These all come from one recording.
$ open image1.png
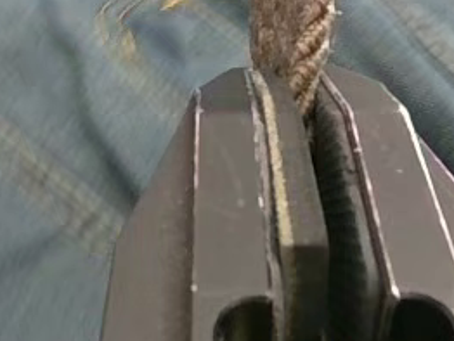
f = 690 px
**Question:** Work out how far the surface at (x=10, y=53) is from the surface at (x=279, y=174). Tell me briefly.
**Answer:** roughly 6.5 inches

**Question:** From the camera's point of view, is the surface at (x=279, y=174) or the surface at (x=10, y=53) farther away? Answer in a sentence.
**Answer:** The farther one is the surface at (x=10, y=53).

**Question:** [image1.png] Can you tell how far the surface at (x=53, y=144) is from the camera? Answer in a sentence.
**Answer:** I'd estimate 7.5 inches.

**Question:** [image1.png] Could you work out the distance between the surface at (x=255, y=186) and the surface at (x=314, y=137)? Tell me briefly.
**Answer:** Just about 0.6 inches.

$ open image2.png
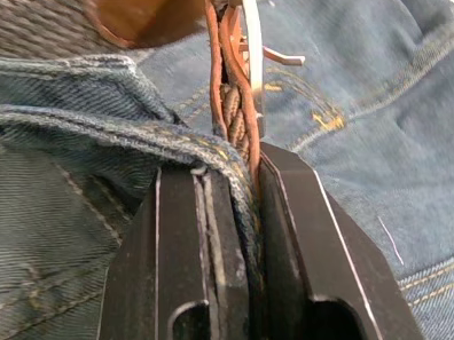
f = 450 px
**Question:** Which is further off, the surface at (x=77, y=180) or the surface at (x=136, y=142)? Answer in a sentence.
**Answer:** The surface at (x=77, y=180) is the farther one.

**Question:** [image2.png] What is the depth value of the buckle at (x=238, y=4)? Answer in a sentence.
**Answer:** I'd estimate 3.7 inches.

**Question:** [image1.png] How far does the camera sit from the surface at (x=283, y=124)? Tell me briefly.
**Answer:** Close to 2.9 inches.

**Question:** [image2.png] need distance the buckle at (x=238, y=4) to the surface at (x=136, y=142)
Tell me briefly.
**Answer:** About 1.5 inches.

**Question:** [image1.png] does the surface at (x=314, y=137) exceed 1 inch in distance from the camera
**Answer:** yes

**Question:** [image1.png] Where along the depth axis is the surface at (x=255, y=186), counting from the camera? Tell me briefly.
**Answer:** Estimated at 2.6 inches.

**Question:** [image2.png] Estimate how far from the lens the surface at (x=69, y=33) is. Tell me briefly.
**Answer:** 5.0 inches from the camera.

